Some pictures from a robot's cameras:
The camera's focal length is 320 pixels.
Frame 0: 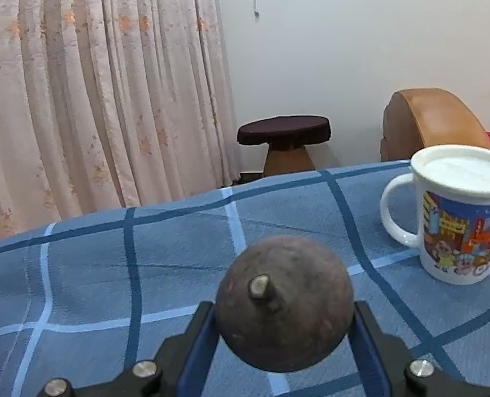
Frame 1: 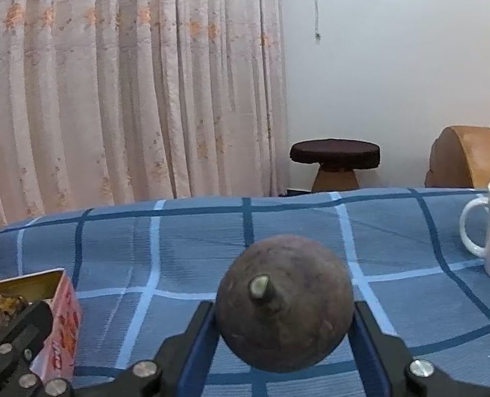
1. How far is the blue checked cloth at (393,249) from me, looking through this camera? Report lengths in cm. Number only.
31.0
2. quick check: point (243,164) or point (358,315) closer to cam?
point (358,315)
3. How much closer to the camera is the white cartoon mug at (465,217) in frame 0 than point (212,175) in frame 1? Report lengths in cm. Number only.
163.8
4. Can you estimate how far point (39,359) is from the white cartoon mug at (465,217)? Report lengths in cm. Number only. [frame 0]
35.8
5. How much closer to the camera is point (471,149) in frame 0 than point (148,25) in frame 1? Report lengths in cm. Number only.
96.5
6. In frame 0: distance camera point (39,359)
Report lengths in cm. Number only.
20.1
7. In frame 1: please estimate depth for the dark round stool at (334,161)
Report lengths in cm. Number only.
194.3
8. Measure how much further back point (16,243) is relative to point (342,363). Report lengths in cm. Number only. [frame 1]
15.4
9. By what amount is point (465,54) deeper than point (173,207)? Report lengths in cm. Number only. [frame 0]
141.3
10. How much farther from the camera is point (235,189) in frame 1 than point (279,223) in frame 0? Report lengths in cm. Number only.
178.5
